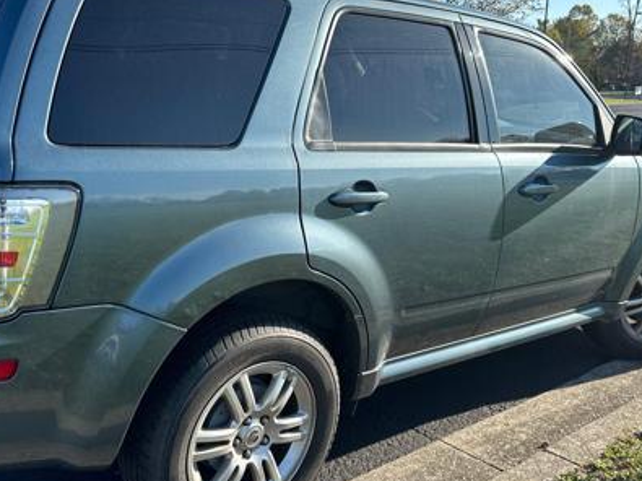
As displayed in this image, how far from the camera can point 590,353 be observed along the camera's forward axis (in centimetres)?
465

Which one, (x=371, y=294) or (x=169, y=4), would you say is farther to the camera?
(x=371, y=294)

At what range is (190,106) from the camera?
7.64 feet

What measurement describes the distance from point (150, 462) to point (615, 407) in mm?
2527

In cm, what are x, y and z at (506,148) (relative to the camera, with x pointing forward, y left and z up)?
(338, -82, 41)

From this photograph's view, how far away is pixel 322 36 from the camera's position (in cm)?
272

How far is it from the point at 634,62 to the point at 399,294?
77687mm

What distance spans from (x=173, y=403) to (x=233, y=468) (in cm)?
42

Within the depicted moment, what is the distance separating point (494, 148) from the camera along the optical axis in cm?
332

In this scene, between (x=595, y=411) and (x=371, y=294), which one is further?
(x=595, y=411)

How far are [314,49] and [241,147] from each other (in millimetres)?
524

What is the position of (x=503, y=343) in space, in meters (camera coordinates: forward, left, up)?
(3.58, -0.86, -0.49)

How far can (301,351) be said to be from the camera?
2605mm

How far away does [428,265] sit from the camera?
9.90 feet

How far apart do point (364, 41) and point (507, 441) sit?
1.88m

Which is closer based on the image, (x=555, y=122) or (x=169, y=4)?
(x=169, y=4)

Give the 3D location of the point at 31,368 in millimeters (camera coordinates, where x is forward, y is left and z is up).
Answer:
(2023, 812, -358)

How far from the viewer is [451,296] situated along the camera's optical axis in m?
3.19

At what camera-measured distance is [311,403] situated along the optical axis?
2745 mm

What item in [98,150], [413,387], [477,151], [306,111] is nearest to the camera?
[98,150]

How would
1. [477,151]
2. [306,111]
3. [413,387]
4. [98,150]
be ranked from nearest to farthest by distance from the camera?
[98,150] < [306,111] < [477,151] < [413,387]

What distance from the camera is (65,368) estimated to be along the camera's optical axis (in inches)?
81.9

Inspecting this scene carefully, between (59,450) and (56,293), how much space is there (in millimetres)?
511
